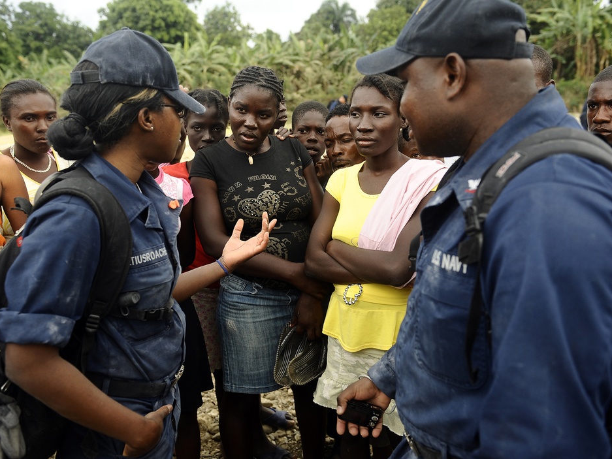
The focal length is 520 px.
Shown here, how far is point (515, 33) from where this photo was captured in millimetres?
1333

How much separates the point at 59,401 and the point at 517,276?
4.28 ft

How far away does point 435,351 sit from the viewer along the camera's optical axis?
1.32m

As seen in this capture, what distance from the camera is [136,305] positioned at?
68.8 inches

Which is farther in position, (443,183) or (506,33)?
(443,183)

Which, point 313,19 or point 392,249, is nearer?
point 392,249

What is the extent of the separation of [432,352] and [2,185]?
2.85 metres

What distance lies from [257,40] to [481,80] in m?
18.7

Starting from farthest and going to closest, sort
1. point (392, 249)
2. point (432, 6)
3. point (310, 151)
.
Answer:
point (310, 151) → point (392, 249) → point (432, 6)

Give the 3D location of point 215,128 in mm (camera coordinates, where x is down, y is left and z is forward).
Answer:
(-704, 627, 3650)

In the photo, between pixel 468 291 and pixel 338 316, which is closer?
pixel 468 291

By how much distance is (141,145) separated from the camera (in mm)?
1840

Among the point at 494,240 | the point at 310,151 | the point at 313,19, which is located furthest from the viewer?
the point at 313,19

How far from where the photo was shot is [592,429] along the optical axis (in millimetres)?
1025

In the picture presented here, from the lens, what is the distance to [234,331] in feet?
9.73

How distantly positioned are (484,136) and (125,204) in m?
1.14

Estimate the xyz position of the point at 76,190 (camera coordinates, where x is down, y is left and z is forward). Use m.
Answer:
(-0.12, 0.68, 1.55)

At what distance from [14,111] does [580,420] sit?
368cm

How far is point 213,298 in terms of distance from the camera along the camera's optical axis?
10.5 ft

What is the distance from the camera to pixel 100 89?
5.64 feet

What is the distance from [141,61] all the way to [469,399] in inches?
56.9

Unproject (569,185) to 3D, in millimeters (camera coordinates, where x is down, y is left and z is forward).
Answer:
(-88, -524, 1041)

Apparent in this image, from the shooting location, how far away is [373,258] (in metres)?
2.52
